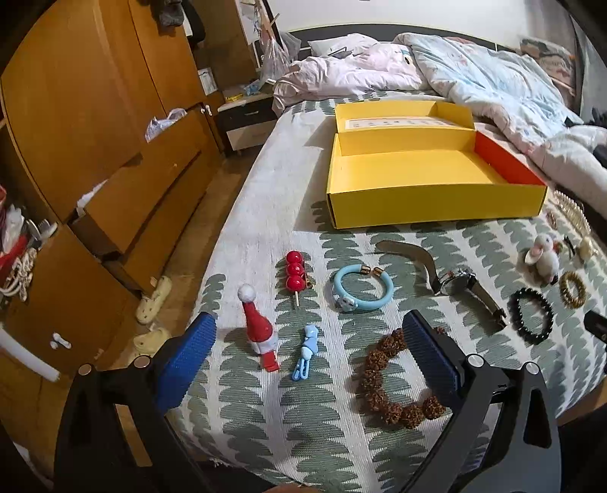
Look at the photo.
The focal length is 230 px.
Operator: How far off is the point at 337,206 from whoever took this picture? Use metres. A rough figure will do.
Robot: 0.28 metres.
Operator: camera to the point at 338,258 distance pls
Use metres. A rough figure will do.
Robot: It's 0.28 metres away.
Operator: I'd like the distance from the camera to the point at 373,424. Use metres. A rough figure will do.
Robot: Roughly 0.14 metres.
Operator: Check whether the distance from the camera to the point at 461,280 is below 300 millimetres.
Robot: yes
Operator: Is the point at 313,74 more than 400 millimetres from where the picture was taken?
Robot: yes
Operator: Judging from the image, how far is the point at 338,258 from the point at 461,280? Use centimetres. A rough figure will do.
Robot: Somewhere around 15 centimetres.
